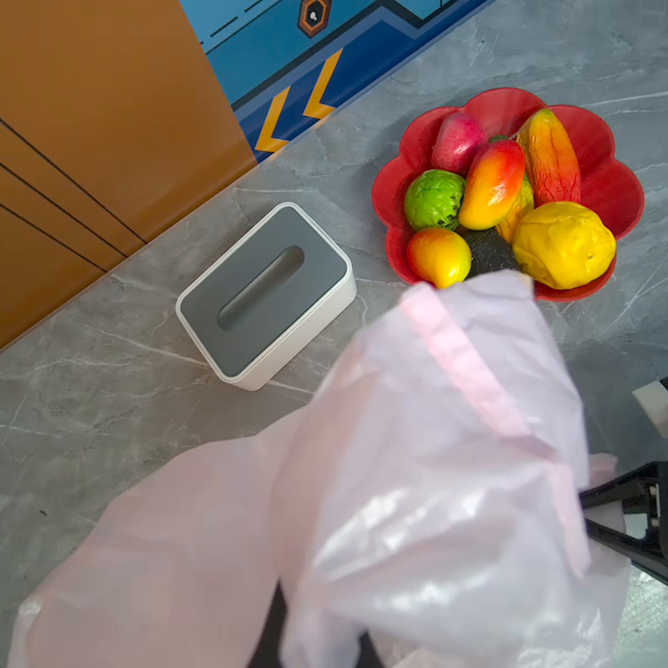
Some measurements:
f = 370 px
(1) Say the red scalloped dish near column 612, row 191 is blown rightward. Does it drift toward the middle or the edge of the image?
Solution: the edge
(2) Scanning this image right to left, as in Arabic, would you reach the long orange-red fruit near column 496, row 172 before or after the centre?
Solution: before
(3) Sweeping sideways from the photo's centre, which direction gets you to the edge without ever passing the red scalloped dish near column 612, row 191, left or right?
Solution: left
